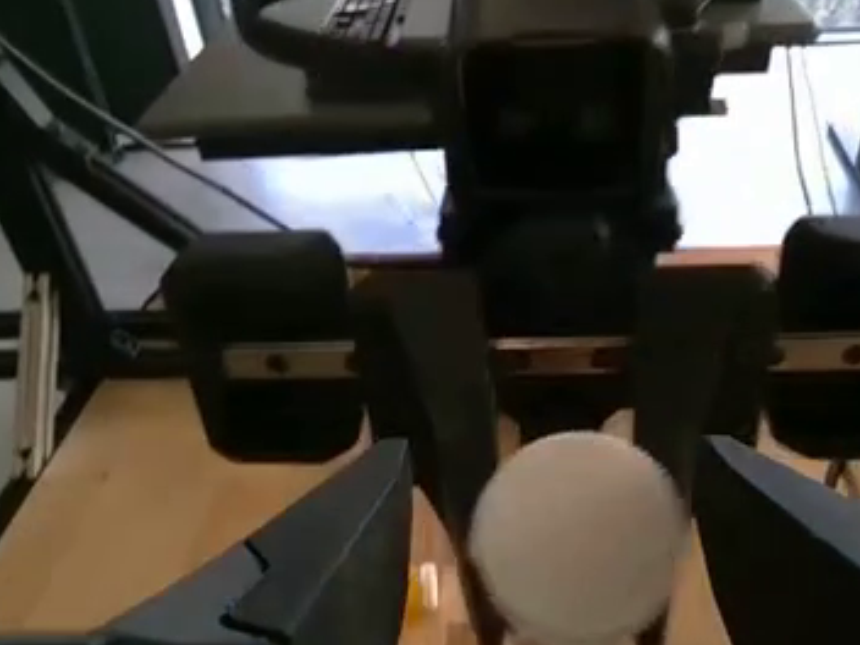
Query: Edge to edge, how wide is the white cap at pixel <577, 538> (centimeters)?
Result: 2.6 cm
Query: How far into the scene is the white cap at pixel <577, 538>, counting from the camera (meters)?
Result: 0.096 m
